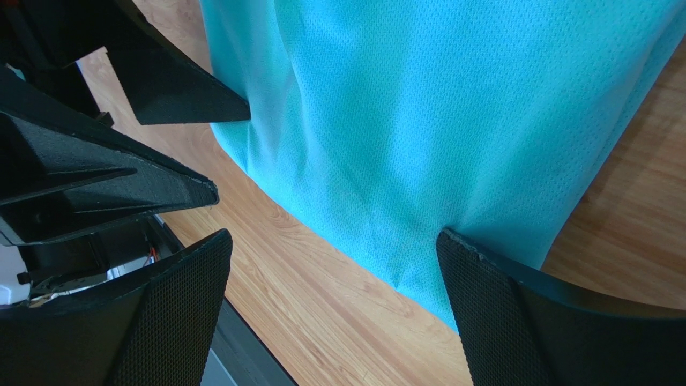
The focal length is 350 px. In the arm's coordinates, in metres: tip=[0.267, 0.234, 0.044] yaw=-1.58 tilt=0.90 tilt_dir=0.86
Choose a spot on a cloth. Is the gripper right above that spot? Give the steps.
Cloth: at (444, 109)
Spot straight below the gripper: (375, 213)
Offset right in the image ≈ 0.032 m
Offset up in the image ≈ 0.052 m
Image right, in the arm's axes = (cos(yaw), sin(yaw)) = (cos(-1.58), sin(-1.58)) = (-0.009, -1.000)
Image up, in the arm's axes = (-sin(yaw), cos(yaw)) = (1.000, -0.009)
Move = offset right × image right + offset up × image up = 0.032 × (-0.009, -1.000) + 0.052 × (1.000, -0.009) = (0.052, -0.032) m
New position = tip + move = (0.267, 0.234) + (0.052, -0.032) = (0.319, 0.202) m
Distance to move = √(0.052² + (-0.032)²) = 0.061 m
Lined up (within 0.02 m)? 0.061 ≥ 0.02, so no
